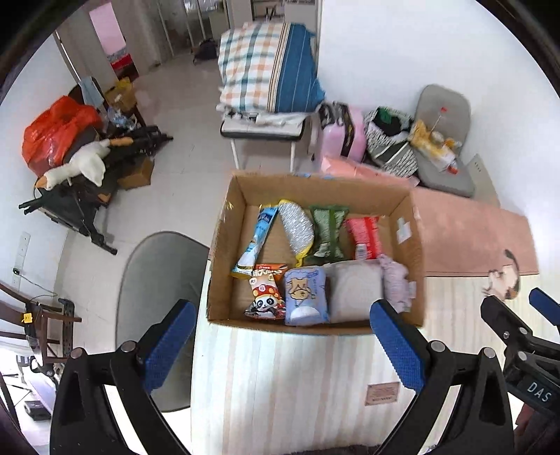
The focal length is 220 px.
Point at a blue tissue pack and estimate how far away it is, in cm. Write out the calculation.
Pixel: (305, 296)
Opposite edges: (284, 298), (326, 294)
Size in the image = √((326 − 284)² + (298 − 294)²) = 42 px
True size ≈ 6.8 cm
Distance from the camera = focal length × true size / size in the image = 220 × 6.8 / 42 = 35.6 cm
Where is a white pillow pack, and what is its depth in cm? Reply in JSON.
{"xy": [355, 292], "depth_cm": 32.3}
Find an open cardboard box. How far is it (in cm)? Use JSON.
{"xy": [230, 224], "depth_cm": 36.6}
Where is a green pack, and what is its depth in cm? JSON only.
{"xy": [329, 230], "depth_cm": 37.9}
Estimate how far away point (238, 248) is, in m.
0.411
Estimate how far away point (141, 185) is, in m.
1.381
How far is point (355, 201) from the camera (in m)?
0.398
